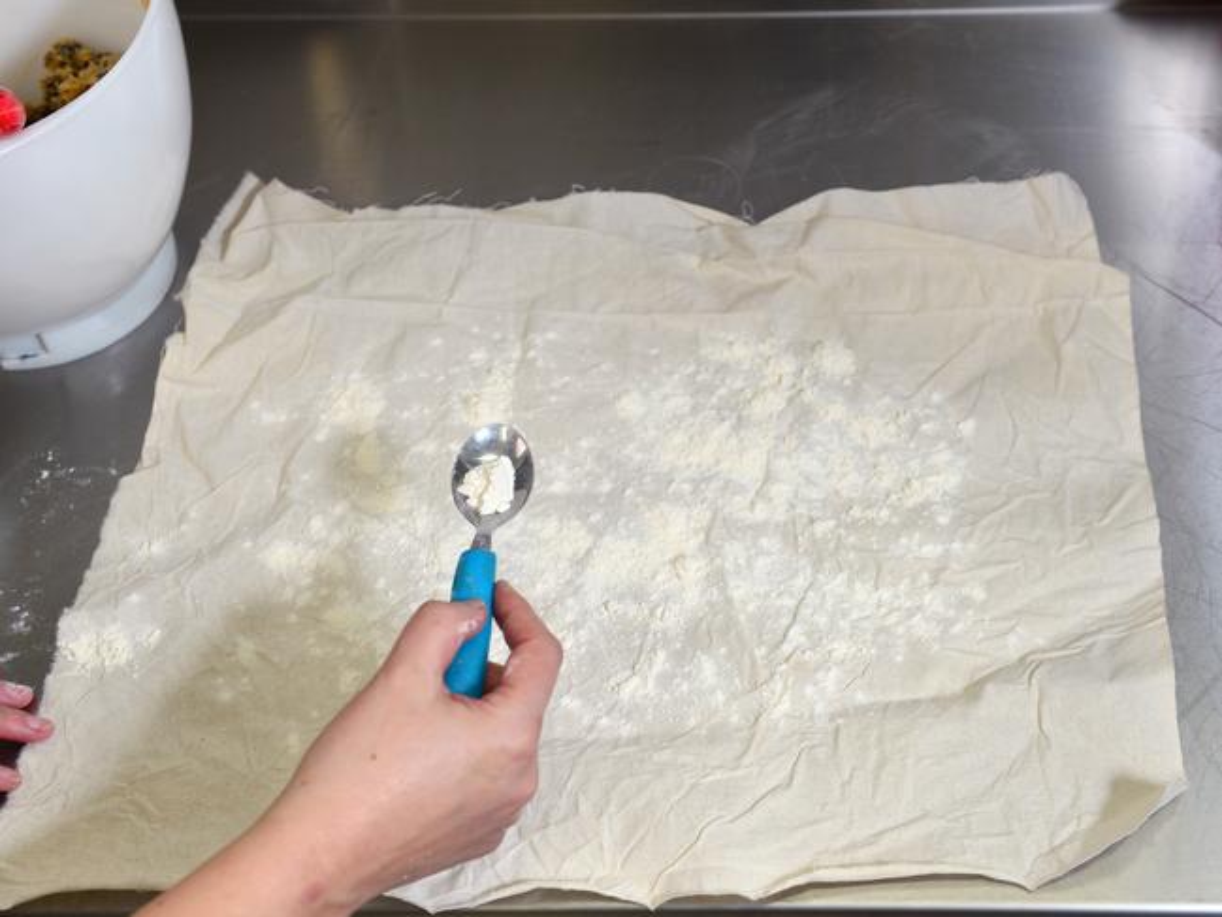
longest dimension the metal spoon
0.140 metres
